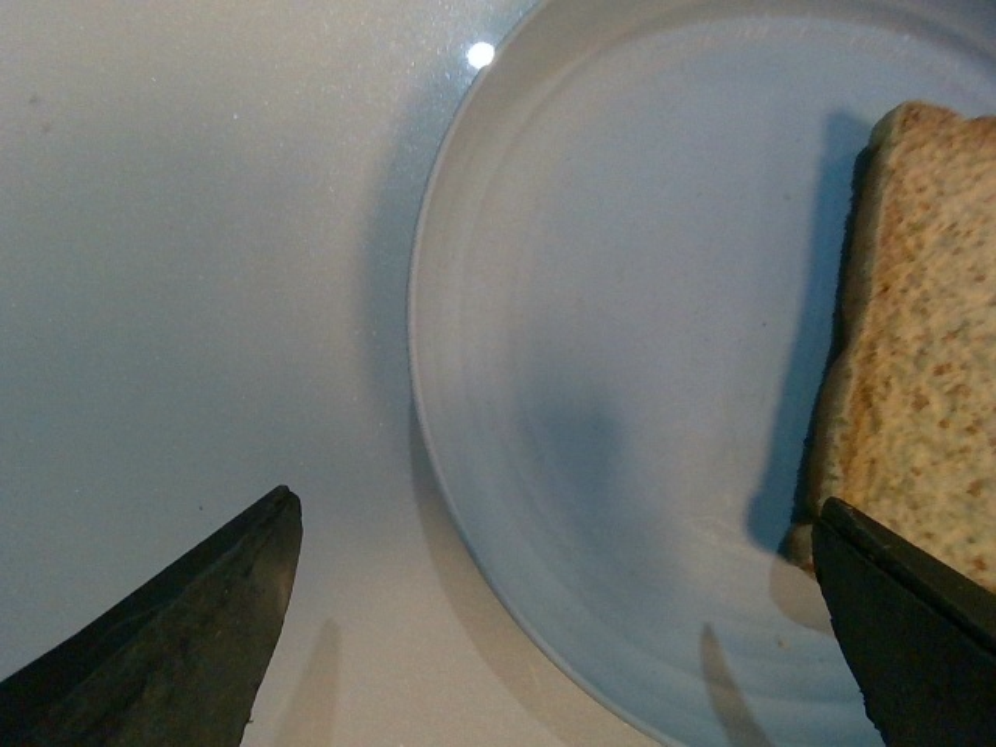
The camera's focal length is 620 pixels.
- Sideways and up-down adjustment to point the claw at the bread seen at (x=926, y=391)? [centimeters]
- Right by 8.2 centimeters, then up by 0.3 centimeters.
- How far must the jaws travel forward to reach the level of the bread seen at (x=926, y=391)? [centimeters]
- About 3.4 centimeters.
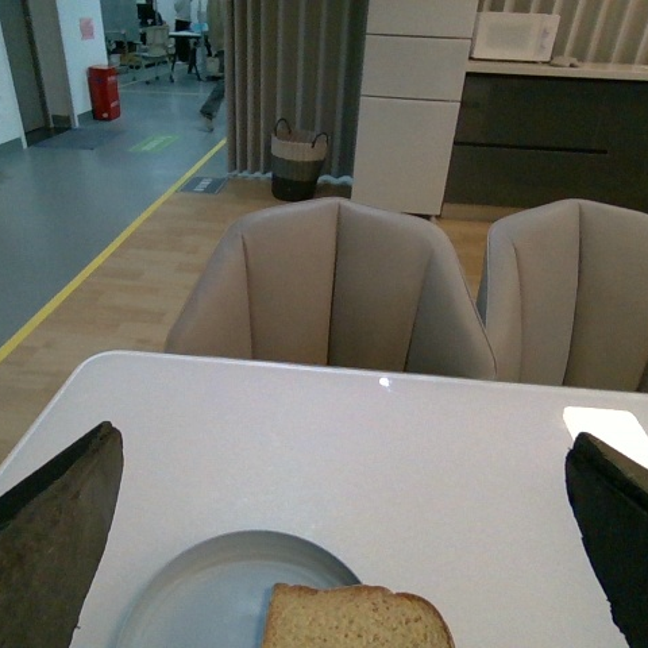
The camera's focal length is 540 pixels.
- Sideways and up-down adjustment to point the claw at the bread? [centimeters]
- Right by 3.9 centimeters, then down by 31.2 centimeters.
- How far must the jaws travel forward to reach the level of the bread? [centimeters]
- About 15.6 centimeters.
